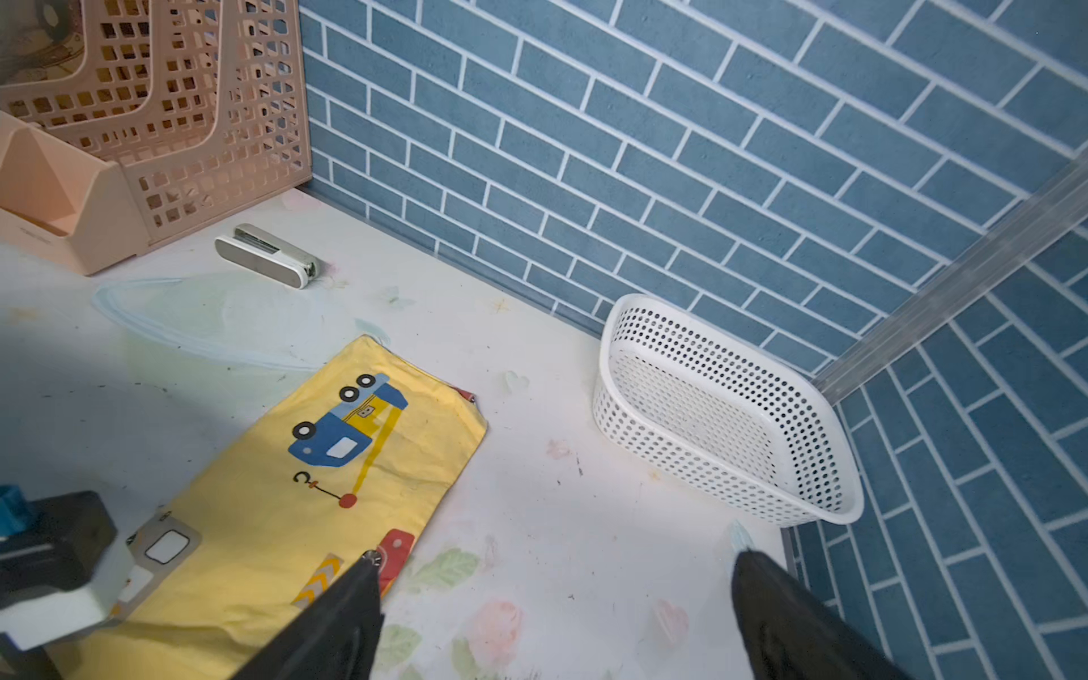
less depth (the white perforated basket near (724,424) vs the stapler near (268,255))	stapler
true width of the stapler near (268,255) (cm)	4.9
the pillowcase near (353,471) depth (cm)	36.2
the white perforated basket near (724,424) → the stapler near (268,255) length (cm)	66.0
